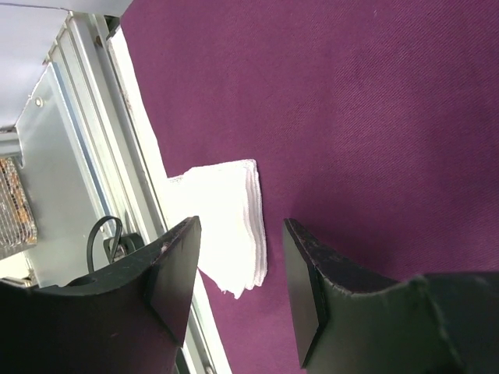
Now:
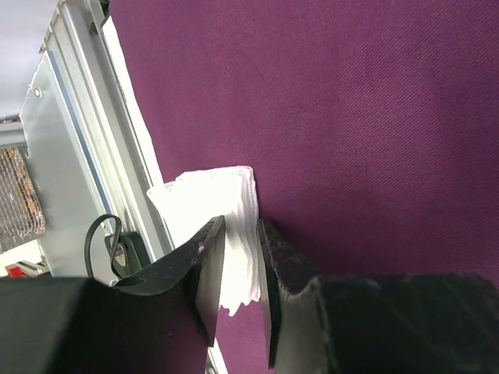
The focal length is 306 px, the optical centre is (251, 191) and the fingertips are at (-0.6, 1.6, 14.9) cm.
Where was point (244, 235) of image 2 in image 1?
[248, 222]
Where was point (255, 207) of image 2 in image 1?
[258, 196]
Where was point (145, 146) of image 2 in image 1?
[149, 149]
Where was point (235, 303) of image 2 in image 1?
[239, 288]
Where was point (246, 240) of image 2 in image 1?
[250, 226]
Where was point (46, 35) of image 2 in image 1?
[51, 48]
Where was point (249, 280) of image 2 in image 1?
[253, 264]
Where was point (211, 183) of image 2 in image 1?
[217, 176]
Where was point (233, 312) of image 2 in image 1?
[237, 297]
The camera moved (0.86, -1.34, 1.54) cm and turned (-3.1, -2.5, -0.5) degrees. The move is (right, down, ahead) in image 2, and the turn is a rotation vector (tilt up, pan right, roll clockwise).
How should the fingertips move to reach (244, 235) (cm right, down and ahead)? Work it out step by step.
Match in image 1: (248, 222)
Lens distortion: small
With the camera's turn undone = (248, 222) rotated by (3.1, 2.5, 0.5) degrees = (261, 205)
Parallax in y = 205 − 235 = -30 px
Pixels from centre = 205 − 191 = 14 px
Depth = (focal length × move down − pixels from centre × move ahead) / parallax = (306 × (-1.34) − 14 × 1.54) / (-30) = (-410.04 − 21.56) / (-30) = -431.6 / (-30) = 14.4 cm
Right of the camera = (x − centre x) × depth / focal length = (244 − 251) × 14.4 / 306 = -0.3 cm
Down from the camera = (y − centre y) × depth / focal length = (235 − 191) × 14.4 / 306 = 2.1 cm
Offset = (right, down, depth) − fingertips = (-0.3, 2.1, 14.4) − (-0.6, 1.6, 14.9) = (0.3, 0.5, -0.5) cm
Is that point where the fingertips would close? yes
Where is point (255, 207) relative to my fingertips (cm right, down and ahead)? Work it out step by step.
Match in image 1: (258, 196)
Lens distortion: small
With the camera's turn undone = (258, 196) rotated by (3.1, 2.5, 0.5) degrees = (271, 180)
Parallax in y = 180 − 207 = -27 px
Pixels from centre = 180 − 191 = -11 px
Depth = (focal length × move down − pixels from centre × move ahead) / parallax = (306 × (-1.34) − (-11) × 1.54) / (-27) = (-410.04 − (-16.94)) / (-27) = -393.1 / (-27) = 14.6 cm
Right of the camera = (x − centre x) × depth / focal length = (255 − 251) × 14.6 / 306 = 0.2 cm
Down from the camera = (y − centre y) × depth / focal length = (207 − 191) × 14.6 / 306 = 0.8 cm
Offset = (right, down, depth) − fingertips = (0.2, 0.8, 14.6) − (-0.6, 1.6, 14.9) = (0.8, -0.8, -0.3) cm
Is that point where the fingertips would close? yes
